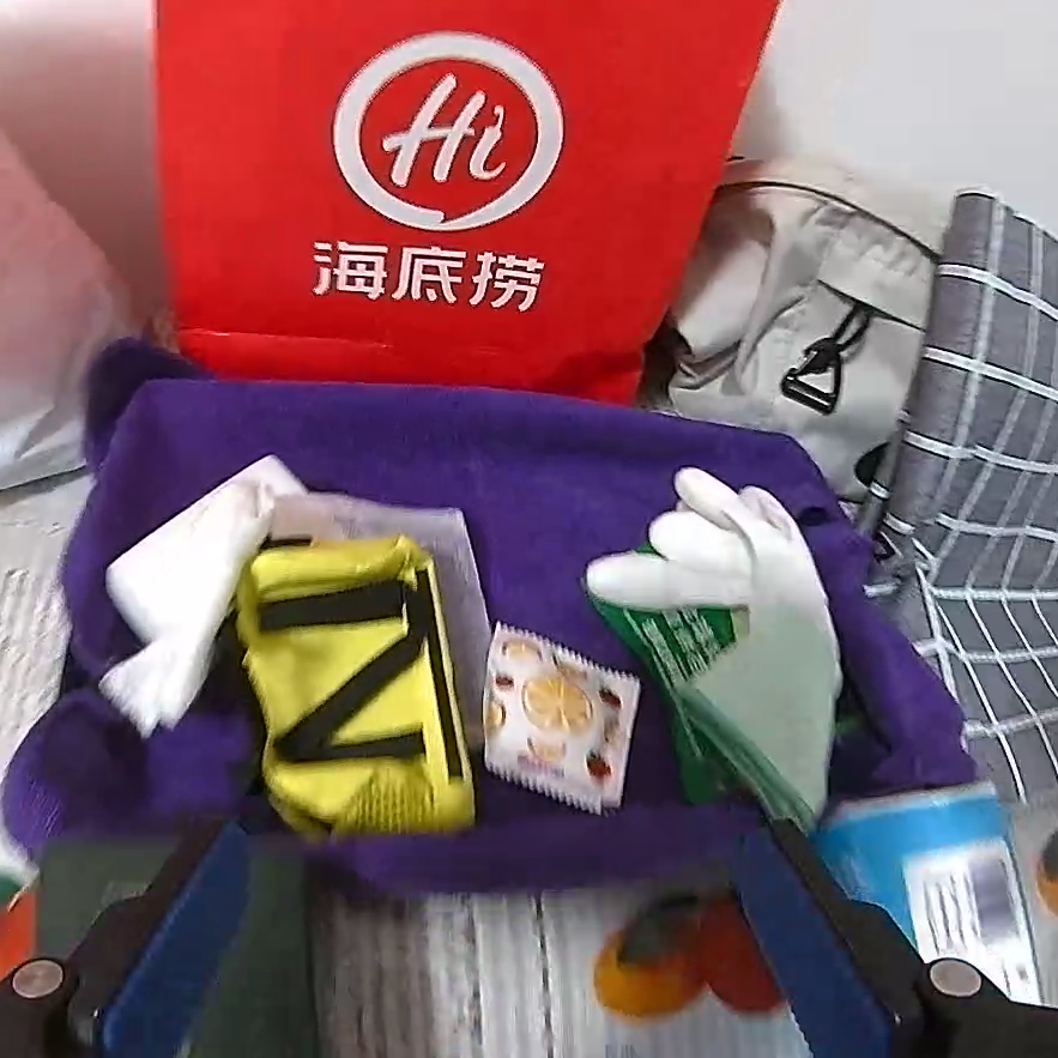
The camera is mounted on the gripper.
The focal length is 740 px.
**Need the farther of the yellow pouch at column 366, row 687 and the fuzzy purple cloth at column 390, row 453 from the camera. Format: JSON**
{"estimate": "fuzzy purple cloth"}

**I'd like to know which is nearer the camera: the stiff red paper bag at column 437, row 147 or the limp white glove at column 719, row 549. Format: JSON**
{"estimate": "stiff red paper bag"}

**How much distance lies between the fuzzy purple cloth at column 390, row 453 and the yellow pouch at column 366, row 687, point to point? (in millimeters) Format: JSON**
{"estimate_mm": 131}

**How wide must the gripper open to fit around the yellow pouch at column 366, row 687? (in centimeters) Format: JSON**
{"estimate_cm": 7.0}

